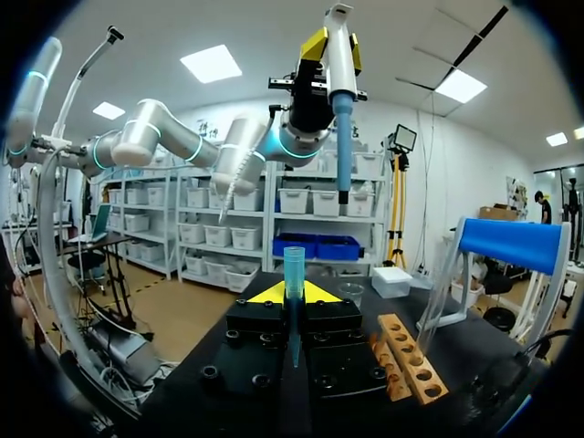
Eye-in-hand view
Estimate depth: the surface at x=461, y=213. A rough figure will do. ~7ft
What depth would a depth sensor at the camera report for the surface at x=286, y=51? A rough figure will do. ~5ft
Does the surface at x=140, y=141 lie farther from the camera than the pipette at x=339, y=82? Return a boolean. true
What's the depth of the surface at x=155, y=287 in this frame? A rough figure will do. ~6ft
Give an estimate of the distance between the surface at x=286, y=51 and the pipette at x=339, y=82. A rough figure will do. ~7ft
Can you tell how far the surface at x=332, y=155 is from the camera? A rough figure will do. ~6ft
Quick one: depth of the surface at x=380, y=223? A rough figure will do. ~6ft
